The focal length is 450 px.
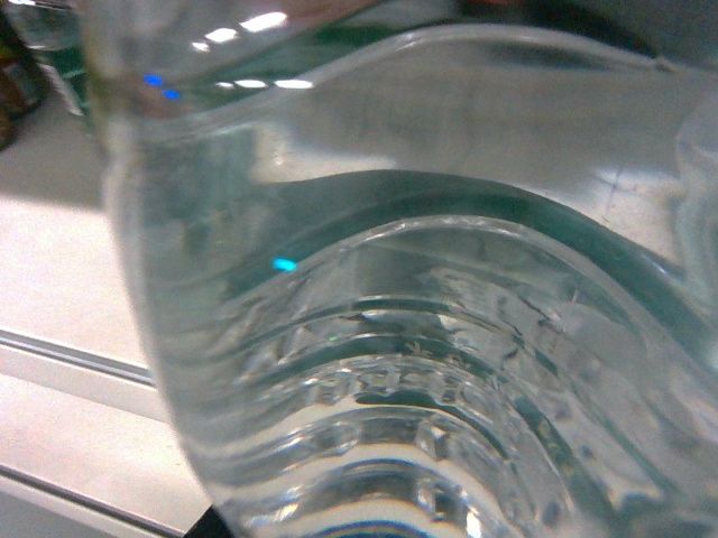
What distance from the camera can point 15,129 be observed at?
427 mm

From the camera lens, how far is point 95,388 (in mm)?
252

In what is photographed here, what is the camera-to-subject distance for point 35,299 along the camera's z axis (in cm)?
28.3

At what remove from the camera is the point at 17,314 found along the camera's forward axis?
0.903 ft

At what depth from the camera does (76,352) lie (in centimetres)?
25.3

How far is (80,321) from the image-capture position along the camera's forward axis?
267 mm

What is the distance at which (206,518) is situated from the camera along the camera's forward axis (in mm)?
82

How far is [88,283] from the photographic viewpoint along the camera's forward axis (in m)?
0.286
